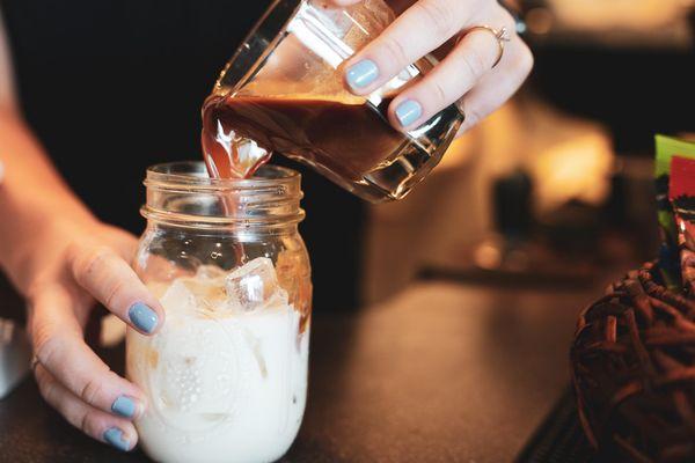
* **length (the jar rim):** 7 centimetres.
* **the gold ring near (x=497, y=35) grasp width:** 2 centimetres.
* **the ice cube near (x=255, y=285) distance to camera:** 67 centimetres.
